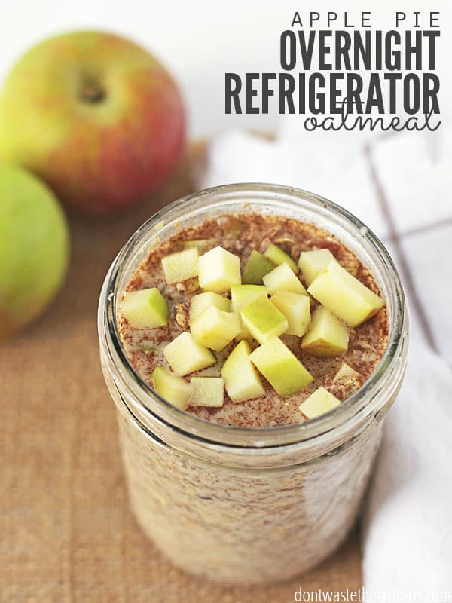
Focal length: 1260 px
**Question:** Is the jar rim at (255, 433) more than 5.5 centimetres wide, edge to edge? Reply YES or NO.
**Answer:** YES

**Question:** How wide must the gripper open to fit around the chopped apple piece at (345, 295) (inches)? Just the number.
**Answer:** 0.5

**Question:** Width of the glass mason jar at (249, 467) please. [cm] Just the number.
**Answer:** 7.8

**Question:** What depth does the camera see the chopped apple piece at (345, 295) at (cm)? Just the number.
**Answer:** 36.0

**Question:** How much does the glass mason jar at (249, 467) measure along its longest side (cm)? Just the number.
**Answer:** 11.7

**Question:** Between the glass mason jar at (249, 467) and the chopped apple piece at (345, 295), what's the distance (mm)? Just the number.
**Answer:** 56

